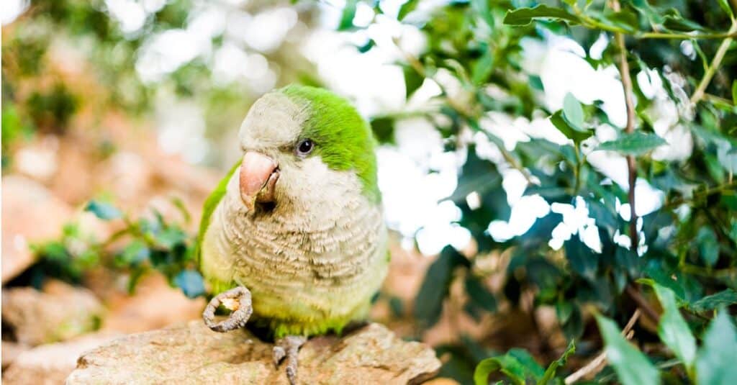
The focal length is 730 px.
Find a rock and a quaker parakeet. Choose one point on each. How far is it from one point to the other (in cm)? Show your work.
Rock: pixel (252, 358), depth ≈ 33.9 cm
Quaker parakeet: pixel (296, 223), depth ≈ 31.3 cm
Offset in the image plane ≈ 6.8 cm
Depth offset = 33.9 − 31.3 = 2.6 cm
Straight-line distance = √(offset in the image plane² + depth offset²) = √(6.8² + 2.6²) = 7.3 cm
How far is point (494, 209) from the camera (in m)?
0.410
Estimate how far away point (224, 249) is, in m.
0.327
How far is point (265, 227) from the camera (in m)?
0.314
